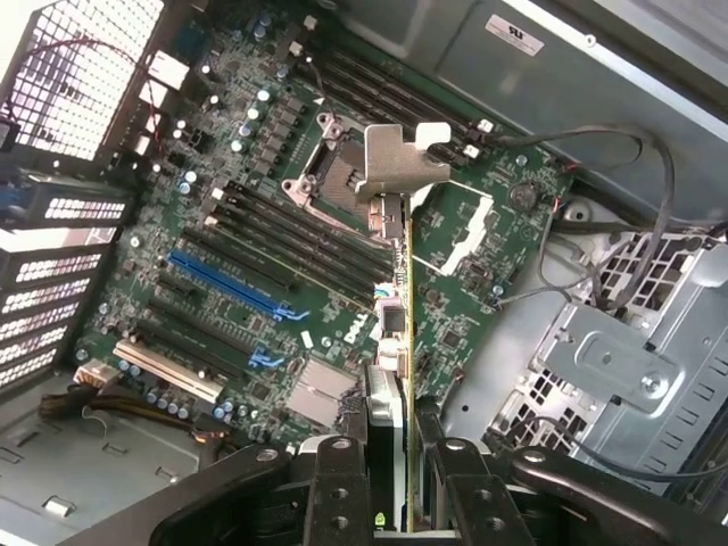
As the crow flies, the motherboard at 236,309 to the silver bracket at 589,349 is 25.1 centimeters.
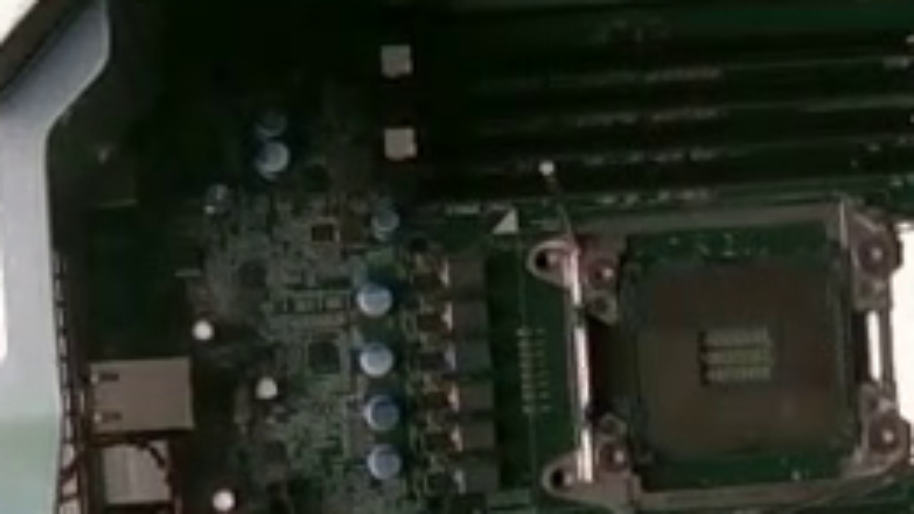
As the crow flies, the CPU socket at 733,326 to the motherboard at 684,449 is 3.4 centimeters.
